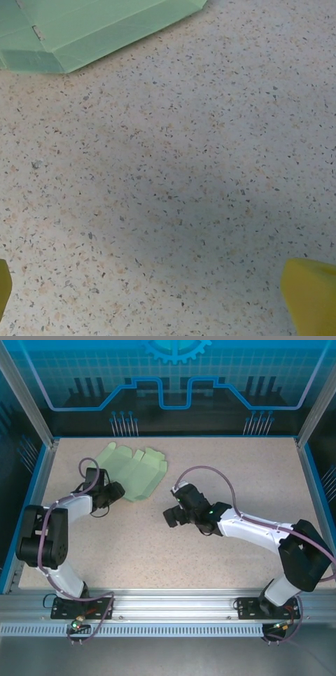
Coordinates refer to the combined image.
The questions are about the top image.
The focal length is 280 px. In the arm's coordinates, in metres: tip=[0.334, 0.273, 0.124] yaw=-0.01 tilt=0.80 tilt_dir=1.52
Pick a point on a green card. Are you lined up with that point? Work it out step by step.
Green card: pixel (77, 28)
Spot straight below the gripper: (137, 270)
Offset right in the picture ≈ -0.059 m
Offset up in the picture ≈ 0.219 m
Picture right, in the arm's axes = (cos(yaw), sin(yaw)) = (cos(-0.01), sin(-0.01)) = (1.000, -0.010)
Picture up, in the arm's axes = (-sin(yaw), cos(yaw)) = (0.010, 1.000)
Move = offset right · picture right + offset up · picture up = -0.059 · (1.000, -0.010) + 0.219 · (0.010, 1.000) = (-0.057, 0.220) m
Goal = tip + move = (0.334, 0.273) + (-0.057, 0.220) = (0.277, 0.493) m
Length of the move = √((-0.057)² + 0.220²) = 0.227 m
Lined up (within 0.02 m)? 0.227 ≥ 0.02, so no
